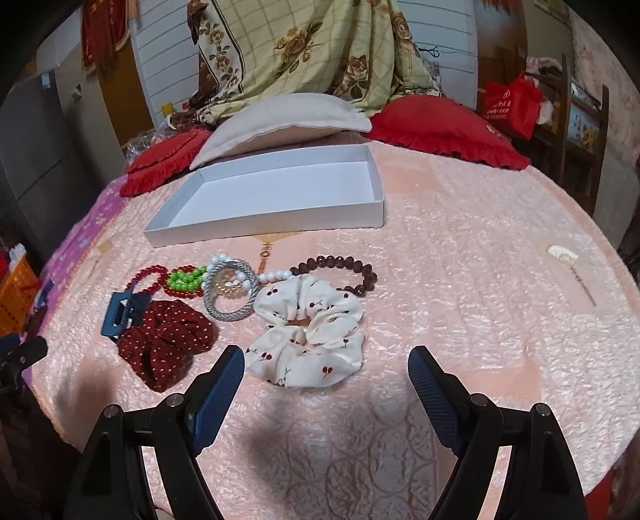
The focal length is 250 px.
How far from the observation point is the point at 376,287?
21.2 cm

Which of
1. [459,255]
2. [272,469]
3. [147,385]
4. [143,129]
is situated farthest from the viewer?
[143,129]

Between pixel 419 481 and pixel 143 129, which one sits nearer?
pixel 419 481

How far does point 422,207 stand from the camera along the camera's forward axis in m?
0.283

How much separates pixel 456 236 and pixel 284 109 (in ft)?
1.439

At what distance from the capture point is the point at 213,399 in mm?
72

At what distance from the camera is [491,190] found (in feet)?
1.009

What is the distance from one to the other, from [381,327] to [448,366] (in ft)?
0.200

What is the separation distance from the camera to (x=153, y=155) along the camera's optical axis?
49.0 cm

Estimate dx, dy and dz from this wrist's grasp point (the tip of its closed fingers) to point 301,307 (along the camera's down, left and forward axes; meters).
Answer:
(-0.020, 0.016, 0.047)

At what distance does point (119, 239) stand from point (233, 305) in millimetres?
361

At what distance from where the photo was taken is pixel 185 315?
0.608 ft

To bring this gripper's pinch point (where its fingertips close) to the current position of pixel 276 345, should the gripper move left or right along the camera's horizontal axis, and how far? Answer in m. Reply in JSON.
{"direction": "left", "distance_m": 0.031}

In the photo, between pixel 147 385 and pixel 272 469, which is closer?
pixel 272 469

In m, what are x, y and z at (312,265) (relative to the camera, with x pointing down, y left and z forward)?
(-0.018, 0.009, 0.234)

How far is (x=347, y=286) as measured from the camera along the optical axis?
208mm

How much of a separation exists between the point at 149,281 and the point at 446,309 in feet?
1.092

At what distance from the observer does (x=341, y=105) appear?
1.477 ft

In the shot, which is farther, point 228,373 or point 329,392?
point 329,392

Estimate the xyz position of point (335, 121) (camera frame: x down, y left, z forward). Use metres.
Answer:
(-0.324, -0.027, 0.412)

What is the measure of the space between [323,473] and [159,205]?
0.529m

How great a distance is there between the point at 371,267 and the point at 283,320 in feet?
0.307

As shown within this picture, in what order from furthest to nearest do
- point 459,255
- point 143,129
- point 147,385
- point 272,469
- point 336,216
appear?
point 143,129
point 336,216
point 459,255
point 147,385
point 272,469

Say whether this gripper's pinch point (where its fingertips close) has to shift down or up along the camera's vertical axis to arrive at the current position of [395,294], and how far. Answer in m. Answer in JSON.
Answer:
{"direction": "up", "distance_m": 0.028}

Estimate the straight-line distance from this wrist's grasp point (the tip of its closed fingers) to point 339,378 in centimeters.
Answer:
2.9

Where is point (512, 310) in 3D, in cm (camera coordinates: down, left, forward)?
(2.4, -17.2, 17.3)

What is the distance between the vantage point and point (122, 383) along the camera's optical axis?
6.61 inches
